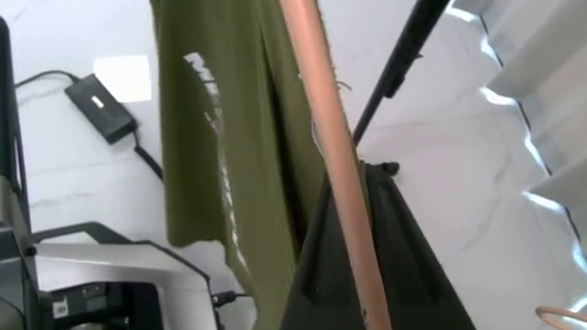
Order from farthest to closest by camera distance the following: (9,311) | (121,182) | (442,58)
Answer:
(442,58) → (121,182) → (9,311)

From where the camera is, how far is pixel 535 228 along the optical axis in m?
1.23

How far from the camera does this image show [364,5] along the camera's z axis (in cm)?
151.1

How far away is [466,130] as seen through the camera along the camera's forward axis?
4.427 feet

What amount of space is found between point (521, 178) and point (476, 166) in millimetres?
163

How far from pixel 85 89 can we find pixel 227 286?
2.286ft

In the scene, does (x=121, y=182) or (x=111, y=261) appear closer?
(x=111, y=261)

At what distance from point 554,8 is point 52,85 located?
145.2 centimetres

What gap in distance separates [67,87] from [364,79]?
895 millimetres

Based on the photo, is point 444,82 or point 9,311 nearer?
point 9,311

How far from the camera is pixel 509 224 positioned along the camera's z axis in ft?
4.02

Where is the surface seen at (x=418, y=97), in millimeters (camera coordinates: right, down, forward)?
(421, -225, 1372)

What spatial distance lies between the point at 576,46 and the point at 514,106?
30.5 centimetres

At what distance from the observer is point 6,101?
0.48 metres

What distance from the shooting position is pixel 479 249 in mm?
1181

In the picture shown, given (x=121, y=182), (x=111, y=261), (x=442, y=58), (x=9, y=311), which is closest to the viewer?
(x=9, y=311)

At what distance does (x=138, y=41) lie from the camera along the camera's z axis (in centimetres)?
134.2

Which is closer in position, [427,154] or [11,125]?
[11,125]

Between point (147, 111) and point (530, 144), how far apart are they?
4.092ft

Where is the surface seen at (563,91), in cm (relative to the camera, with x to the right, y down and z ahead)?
(81.8, -22.3, 119.9)

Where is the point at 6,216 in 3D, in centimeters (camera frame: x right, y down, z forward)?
(-28.2, 5.2, 41.6)

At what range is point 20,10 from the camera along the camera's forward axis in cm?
132.0

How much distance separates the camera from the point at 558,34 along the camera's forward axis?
1.17 metres
